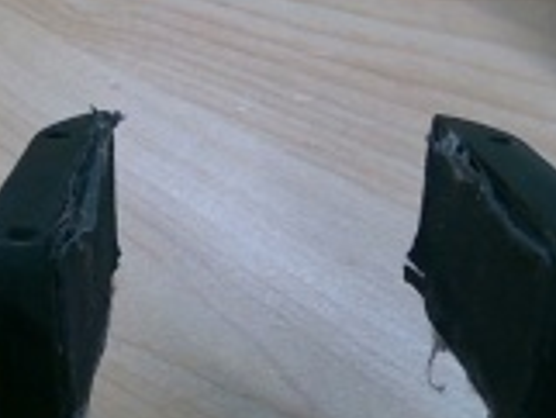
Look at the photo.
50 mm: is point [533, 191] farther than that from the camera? yes
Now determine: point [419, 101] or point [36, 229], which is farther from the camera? Point [419, 101] lies farther out.
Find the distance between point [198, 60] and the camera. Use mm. Close to 186 mm.
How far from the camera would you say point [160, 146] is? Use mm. Point [160, 146] sits about 172 mm away.
